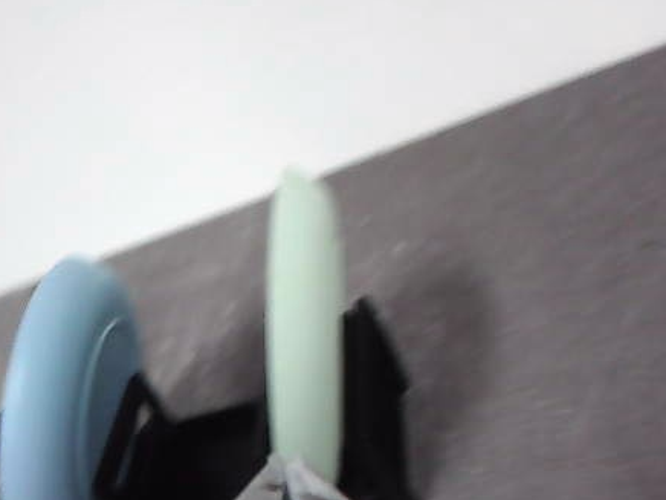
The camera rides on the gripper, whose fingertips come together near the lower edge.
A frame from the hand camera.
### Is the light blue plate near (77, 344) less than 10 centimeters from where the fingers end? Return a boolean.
false

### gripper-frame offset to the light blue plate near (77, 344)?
11.4 centimeters to the left, 6.3 centimeters down and 23.7 centimeters forward

